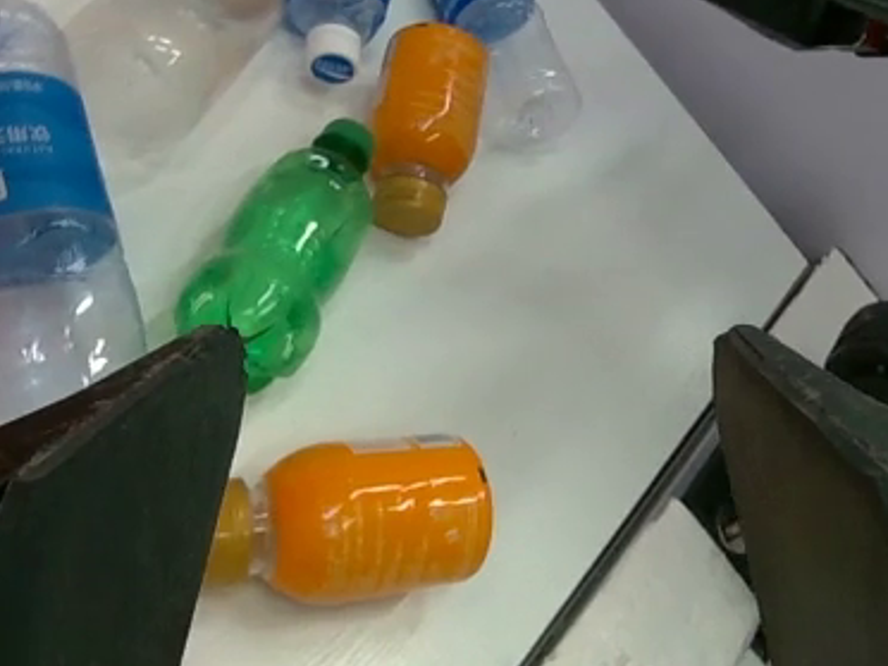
Suppose a haze effect is added that grows stronger toward the bottom of the picture; which of the green bottle @ column 297, row 232 or the orange bottle @ column 349, row 521 looks hazier?
The orange bottle.

Scanning the photo bottom row first and moving up, which gets encountered later, the green bottle @ column 297, row 232 or the orange bottle @ column 349, row 521?
The green bottle.

Which way, right or left, is the wrong direction to pan the camera to centre the green bottle @ column 297, row 232?
Right.

